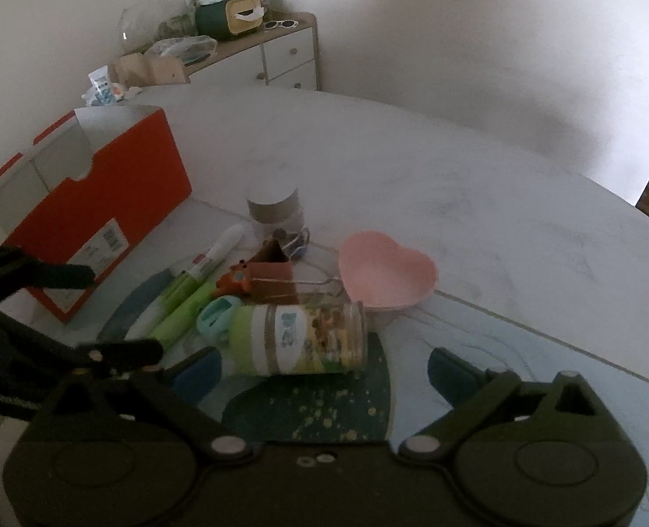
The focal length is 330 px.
The distance from the camera to the teal clip at (217, 317) is 21.9 cm.
The distance from the camera to the open orange box at (109, 202) is 25.3 cm.
The distance from the camera to the upright grey-lidded jar at (274, 209) is 22.2 cm.
The distance from the camera to the brown bear-topped box at (263, 277) is 21.6 cm.
The distance from the camera to the cluttered white dresser at (285, 57) is 91.3 cm.
The distance from the camera to the pink heart-shaped dish at (387, 273) is 23.6 cm.
In the real scene, the white tube at (219, 253) and the white table at (466, 185) are separated by 25.9 cm, point to point.
The camera sees the spot at pixel (545, 42) at a depth of 63.0 cm.
